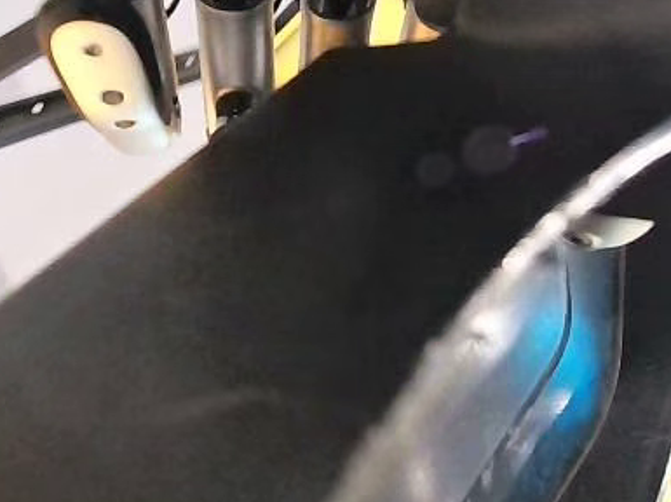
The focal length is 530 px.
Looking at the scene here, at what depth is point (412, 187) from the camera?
0.221 ft

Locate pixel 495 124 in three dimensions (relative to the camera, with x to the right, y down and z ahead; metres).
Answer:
(0.021, -0.017, 0.069)

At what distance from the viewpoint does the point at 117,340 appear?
0.058m

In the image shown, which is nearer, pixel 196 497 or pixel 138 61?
pixel 196 497

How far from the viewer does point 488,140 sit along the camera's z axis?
0.069 metres

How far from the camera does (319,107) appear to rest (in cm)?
7.2

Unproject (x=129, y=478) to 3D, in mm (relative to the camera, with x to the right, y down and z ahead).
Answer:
(-20, 22, 52)

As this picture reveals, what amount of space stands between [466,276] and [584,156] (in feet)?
0.066

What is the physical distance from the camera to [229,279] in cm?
6.2

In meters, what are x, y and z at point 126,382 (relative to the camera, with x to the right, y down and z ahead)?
(-0.022, 0.014, 0.056)

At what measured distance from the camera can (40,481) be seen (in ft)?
0.167

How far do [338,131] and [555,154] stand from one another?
0.027 m

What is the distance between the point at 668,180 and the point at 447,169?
0.097 feet

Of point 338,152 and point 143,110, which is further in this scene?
point 143,110

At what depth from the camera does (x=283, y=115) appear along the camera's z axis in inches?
2.83

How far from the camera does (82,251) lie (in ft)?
0.205

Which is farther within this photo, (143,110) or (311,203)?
(143,110)

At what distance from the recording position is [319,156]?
6.9 centimetres

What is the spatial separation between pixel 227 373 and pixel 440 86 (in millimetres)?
47

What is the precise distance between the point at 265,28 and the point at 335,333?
0.069m
